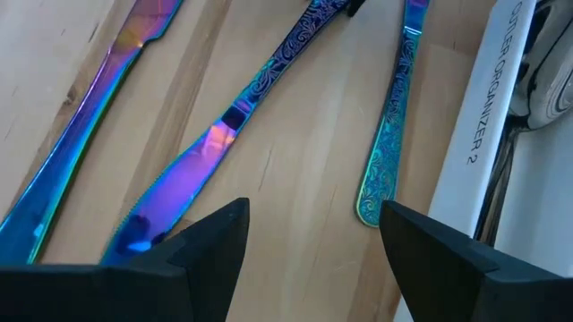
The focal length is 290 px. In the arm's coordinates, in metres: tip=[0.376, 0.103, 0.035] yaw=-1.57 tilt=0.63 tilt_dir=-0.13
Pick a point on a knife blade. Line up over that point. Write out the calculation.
Knife blade: pixel (179, 187)
Spot straight below the gripper: (305, 220)
Offset right in the picture ≈ -0.059 m
Offset up in the picture ≈ 0.014 m
Picture right, in the arm's axes = (cos(yaw), sin(yaw)) = (cos(-1.57), sin(-1.57)) = (0.001, -1.000)
Picture up, in the arm's axes = (-sin(yaw), cos(yaw)) = (1.000, 0.001)
Move = offset right × picture right + offset up × picture up = -0.059 × (0.001, -1.000) + 0.014 × (1.000, 0.001) = (0.014, 0.059) m
Goal = tip + move = (0.376, 0.103) + (0.014, 0.059) = (0.390, 0.162) m
Distance to move = √(0.014² + 0.059²) = 0.061 m
Already lined up (within 0.02 m)? 0.061 ≥ 0.02, so no
